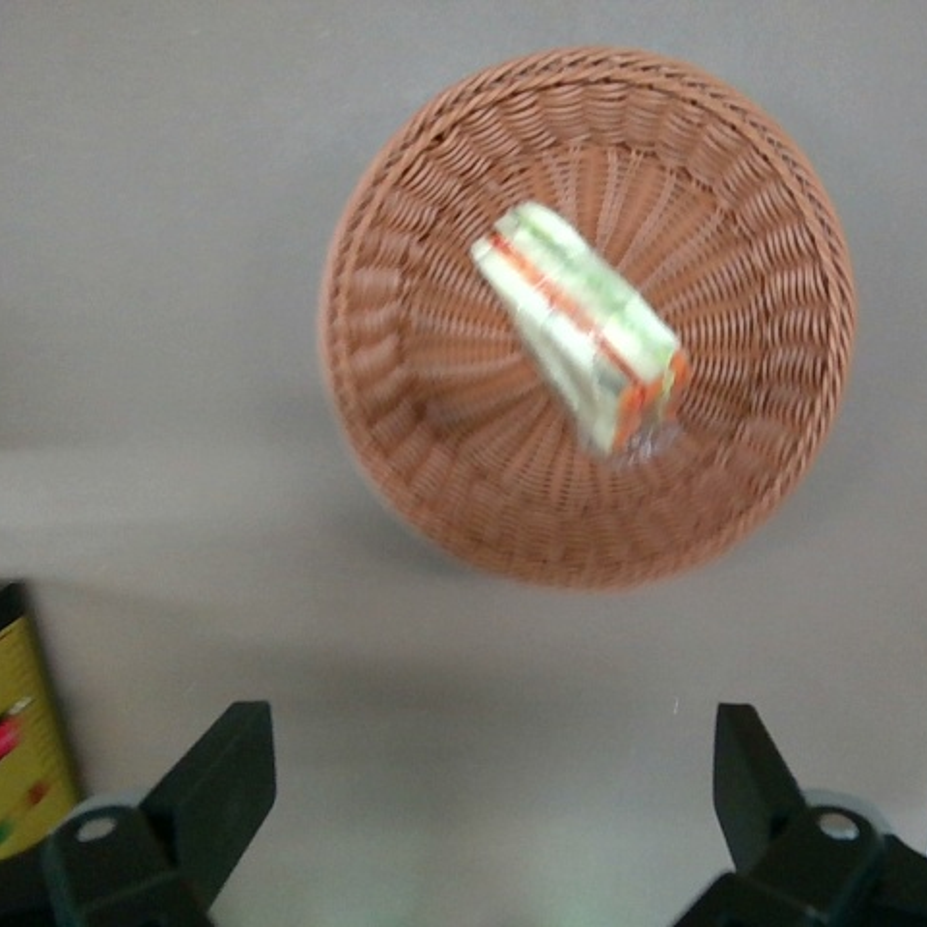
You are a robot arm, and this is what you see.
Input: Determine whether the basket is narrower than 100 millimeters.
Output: no
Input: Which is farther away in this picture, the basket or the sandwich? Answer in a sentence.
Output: Between the basket and the sandwich, the one lying at greater depth is the basket.
